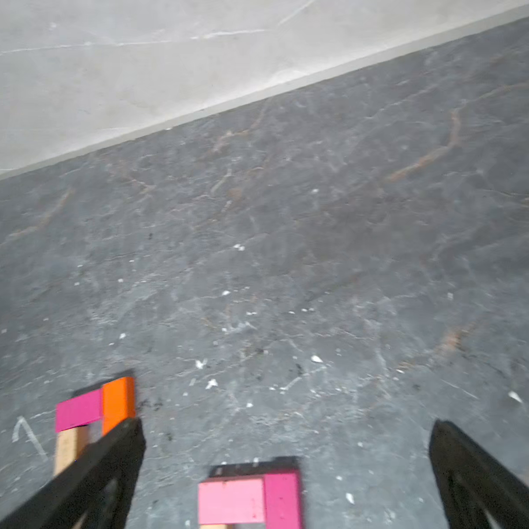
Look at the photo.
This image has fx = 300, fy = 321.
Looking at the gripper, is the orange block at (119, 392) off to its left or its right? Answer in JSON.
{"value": "left"}
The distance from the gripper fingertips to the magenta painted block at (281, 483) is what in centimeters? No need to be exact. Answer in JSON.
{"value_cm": 19}
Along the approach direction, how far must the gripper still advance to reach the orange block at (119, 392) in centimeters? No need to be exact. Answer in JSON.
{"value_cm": 16}
